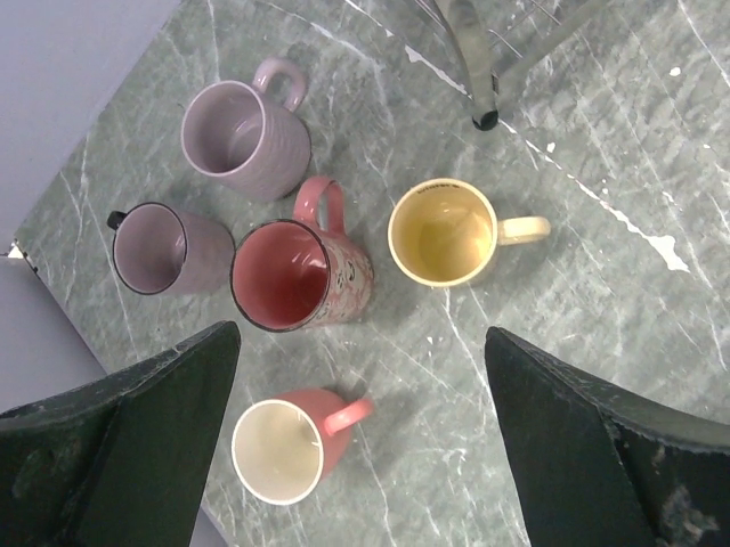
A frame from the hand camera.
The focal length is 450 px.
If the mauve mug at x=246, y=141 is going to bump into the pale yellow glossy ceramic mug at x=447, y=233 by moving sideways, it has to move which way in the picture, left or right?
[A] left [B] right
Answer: B
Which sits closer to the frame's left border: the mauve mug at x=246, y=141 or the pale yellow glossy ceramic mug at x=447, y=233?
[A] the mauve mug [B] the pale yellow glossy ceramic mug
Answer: A
